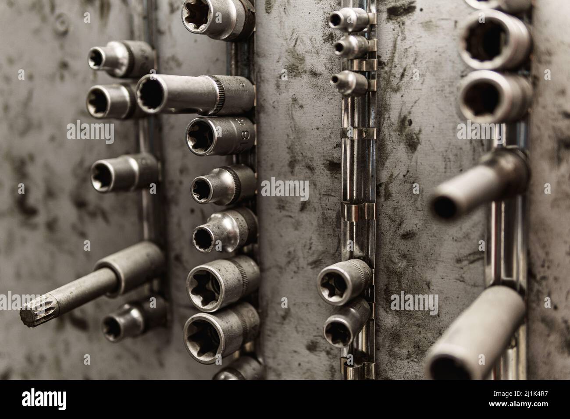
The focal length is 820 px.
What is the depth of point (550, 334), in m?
0.448
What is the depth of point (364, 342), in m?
0.484
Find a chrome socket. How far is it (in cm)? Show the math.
Location: (195, 94)
Edge pixels: (137, 93), (254, 96)
Apparent size = √((254 − 137)² + (96 − 93)²) = 117 px
Physical size ≈ 6.5 cm
Distance = focal length × physical size / apparent size = 820 × 6.5 / 117 = 45.6 cm
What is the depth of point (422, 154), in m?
0.465
